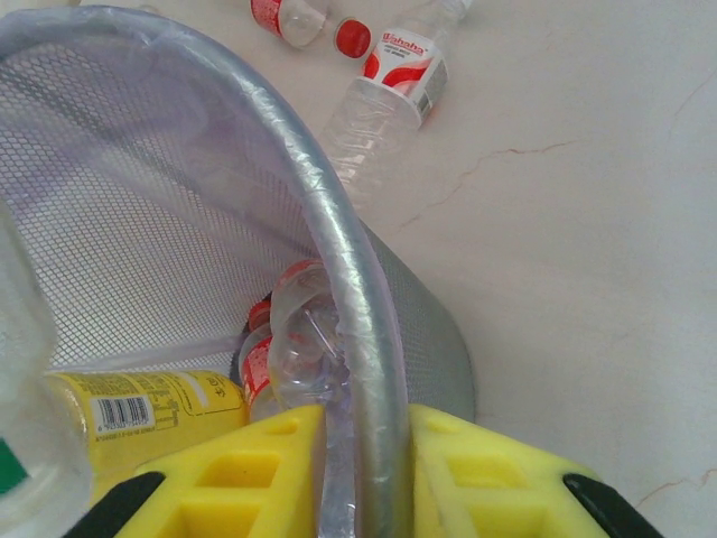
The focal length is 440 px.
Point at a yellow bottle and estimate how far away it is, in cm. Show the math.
Position in the image: (132, 419)
Edges: (79, 434), (225, 377)
Size in pixels = √((225 - 79)² + (434 - 377)²) = 157 px
Real size ≈ 8.4 cm
Depth = focal length × real size / size in pixels = 440 × 8.4 / 157 = 23.5 cm
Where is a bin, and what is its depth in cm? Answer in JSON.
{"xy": [165, 184], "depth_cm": 22.7}
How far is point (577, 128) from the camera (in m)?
0.343
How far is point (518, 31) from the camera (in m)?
0.378
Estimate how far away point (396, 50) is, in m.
0.344
